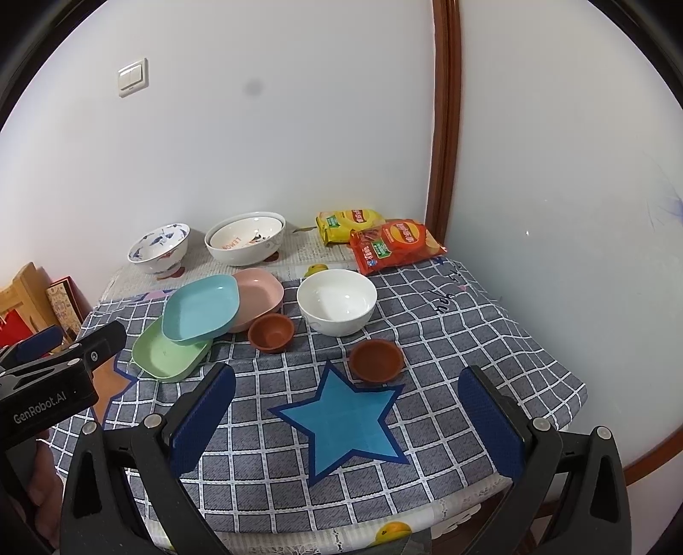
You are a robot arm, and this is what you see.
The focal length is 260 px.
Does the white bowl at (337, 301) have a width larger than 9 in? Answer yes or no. No.
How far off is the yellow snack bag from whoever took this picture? 23.8 in.
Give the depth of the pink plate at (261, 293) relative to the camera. 18.9 in.
